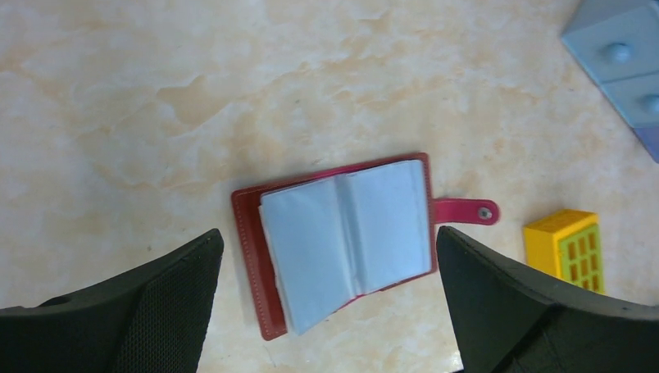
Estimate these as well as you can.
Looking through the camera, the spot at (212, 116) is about 23.2 centimeters away.
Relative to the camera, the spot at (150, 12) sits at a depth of 21.4 centimeters.
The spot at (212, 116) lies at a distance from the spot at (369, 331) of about 20.6 centimeters.
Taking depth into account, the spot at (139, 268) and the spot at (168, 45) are 16.8 centimeters apart.
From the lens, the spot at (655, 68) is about 31.2 centimeters away.
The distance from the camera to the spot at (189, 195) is 23.0 centimeters.
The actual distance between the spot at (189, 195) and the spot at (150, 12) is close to 11.4 centimeters.
